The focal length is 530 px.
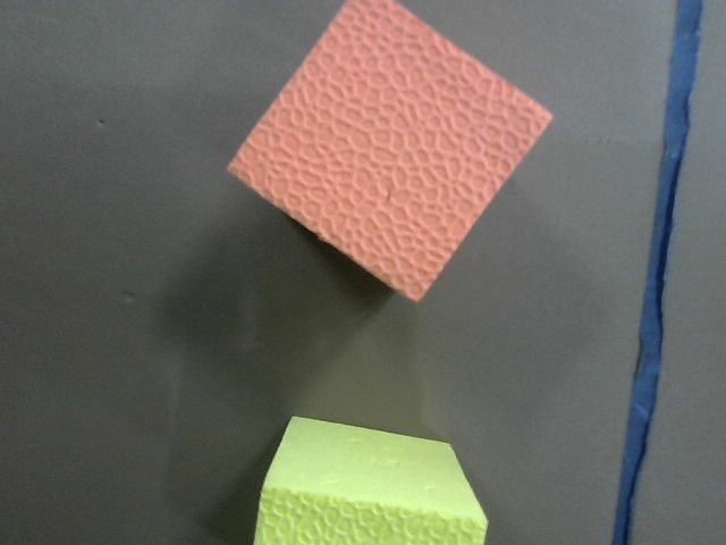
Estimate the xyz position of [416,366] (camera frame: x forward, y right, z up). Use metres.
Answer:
(0.199, 0.020, -0.034)

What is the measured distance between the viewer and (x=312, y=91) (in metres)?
0.133

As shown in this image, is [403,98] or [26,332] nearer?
[403,98]

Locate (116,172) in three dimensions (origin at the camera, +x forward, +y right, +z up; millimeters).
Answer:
(198, -93, 39)

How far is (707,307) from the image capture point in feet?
0.648

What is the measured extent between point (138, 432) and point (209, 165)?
0.105 metres

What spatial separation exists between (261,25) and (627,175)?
147 mm

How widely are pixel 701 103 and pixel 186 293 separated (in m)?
0.206

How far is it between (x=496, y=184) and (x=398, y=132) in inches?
1.09

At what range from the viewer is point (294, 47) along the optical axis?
196mm

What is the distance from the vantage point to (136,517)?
202 millimetres

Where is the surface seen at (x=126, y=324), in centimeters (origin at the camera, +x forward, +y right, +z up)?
(20.0, -9.0, -1.8)

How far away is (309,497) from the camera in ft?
0.437

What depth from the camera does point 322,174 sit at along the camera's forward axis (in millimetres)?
133

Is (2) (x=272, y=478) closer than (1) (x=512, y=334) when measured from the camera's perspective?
Yes

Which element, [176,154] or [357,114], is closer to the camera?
[357,114]

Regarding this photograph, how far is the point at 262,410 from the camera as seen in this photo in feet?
0.657

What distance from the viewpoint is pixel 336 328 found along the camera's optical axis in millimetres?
199

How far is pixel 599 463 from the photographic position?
7.83 inches

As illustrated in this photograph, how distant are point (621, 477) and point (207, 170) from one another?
194mm

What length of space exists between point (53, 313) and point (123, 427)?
1.98 inches
